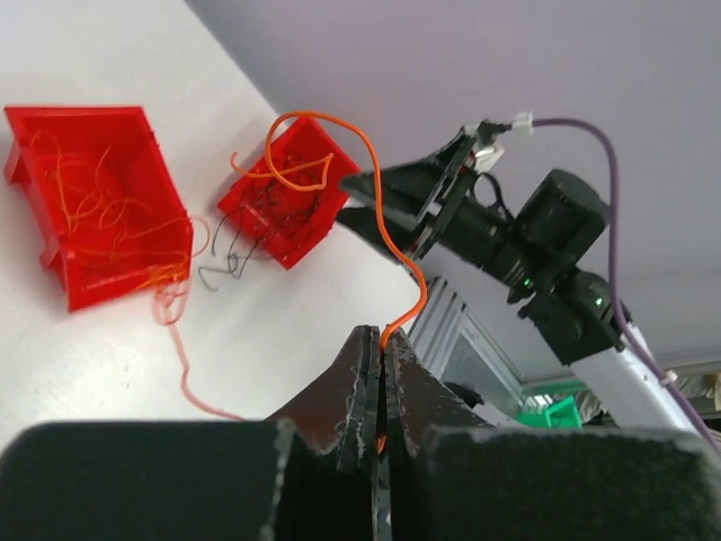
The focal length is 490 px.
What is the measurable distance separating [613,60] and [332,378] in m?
0.60

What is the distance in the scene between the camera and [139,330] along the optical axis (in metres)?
0.52

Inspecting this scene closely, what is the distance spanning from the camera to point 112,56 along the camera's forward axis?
591 mm

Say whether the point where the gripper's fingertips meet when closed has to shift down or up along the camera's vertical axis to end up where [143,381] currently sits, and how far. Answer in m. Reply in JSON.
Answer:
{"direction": "down", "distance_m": 0.093}

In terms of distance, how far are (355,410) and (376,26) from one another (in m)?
0.66

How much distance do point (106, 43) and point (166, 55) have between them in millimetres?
71

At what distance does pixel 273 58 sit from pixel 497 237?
47.6 centimetres

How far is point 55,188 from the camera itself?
1.627ft

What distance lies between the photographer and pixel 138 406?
497 mm

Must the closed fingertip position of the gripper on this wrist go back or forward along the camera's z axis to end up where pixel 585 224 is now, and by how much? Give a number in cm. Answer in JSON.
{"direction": "forward", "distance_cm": 26.3}

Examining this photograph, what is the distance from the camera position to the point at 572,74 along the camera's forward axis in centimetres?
57.3

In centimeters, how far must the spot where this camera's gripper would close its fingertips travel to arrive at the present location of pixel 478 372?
76.9

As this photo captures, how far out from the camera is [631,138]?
585 mm

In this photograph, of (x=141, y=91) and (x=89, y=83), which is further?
(x=141, y=91)

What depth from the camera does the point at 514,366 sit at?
3.111 ft

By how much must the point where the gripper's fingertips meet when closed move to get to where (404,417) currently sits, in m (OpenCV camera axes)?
(0.000, 0.003, -0.073)

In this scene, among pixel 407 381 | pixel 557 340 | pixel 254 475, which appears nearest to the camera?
pixel 254 475

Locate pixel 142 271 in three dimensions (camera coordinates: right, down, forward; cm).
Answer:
(-21.5, 0.1, 49.6)

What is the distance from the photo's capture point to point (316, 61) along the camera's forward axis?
70.9 centimetres

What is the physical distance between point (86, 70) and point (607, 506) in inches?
26.38

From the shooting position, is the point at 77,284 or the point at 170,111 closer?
the point at 77,284

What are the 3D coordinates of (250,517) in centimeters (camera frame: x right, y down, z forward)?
(-0.7, 1.5, 3.0)

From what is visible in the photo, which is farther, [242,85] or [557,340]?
[242,85]

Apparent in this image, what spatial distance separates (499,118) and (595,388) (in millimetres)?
377

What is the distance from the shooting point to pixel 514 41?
0.58m

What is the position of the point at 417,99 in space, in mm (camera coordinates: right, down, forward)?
(80, -238, 680)

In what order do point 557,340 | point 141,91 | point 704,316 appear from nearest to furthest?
point 557,340, point 141,91, point 704,316
